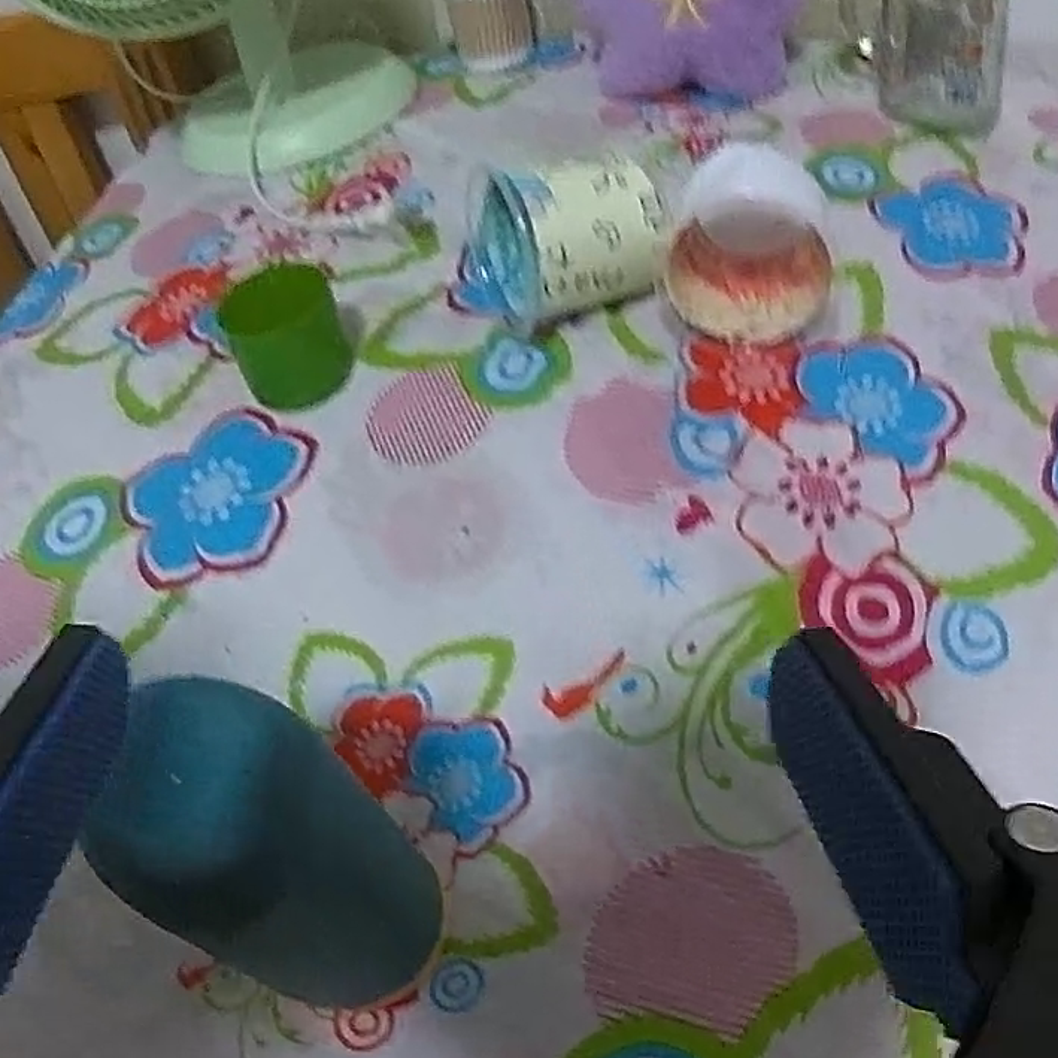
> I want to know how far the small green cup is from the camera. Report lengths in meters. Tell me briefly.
Roughly 0.374 m from the viewpoint.
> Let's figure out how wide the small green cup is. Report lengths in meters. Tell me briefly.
0.048 m
